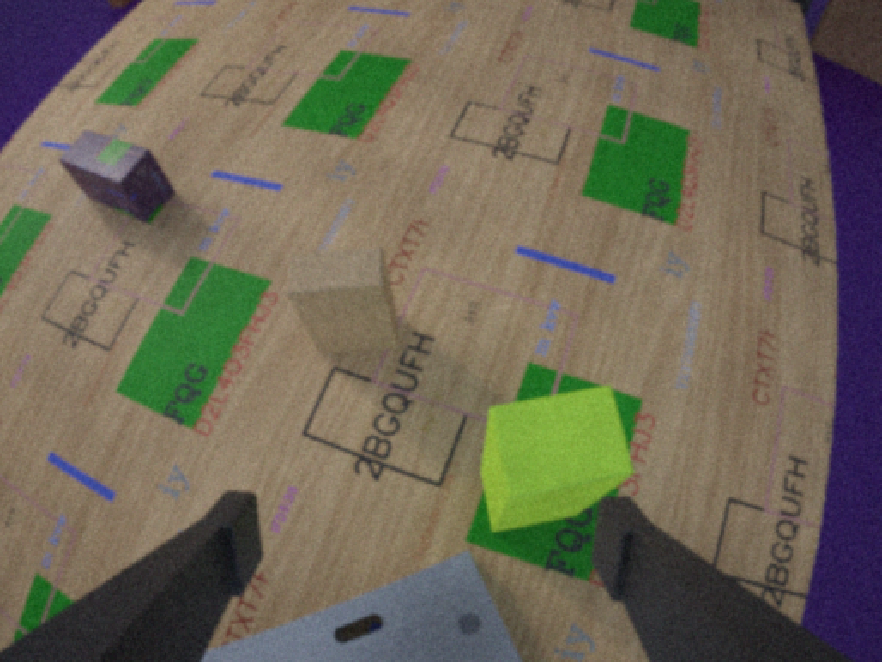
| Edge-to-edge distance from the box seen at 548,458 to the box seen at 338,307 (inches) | 3.0 |
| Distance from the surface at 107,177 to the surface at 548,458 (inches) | 12.1 |
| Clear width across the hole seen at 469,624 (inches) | 0.4 |
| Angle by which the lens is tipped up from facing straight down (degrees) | 27 |
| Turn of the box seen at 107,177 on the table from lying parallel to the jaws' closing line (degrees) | 26 |
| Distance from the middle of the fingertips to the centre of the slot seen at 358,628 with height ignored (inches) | 1.9 |
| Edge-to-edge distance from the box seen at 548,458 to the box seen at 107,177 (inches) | 10.4 |
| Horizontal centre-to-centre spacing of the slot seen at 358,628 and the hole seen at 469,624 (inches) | 1.8 |
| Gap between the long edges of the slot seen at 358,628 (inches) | 0.3 |
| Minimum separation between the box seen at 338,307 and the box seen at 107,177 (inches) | 5.9 |
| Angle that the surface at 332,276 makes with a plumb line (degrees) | 90 |
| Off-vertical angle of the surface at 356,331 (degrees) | 0 |
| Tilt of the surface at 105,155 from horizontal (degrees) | 0 |
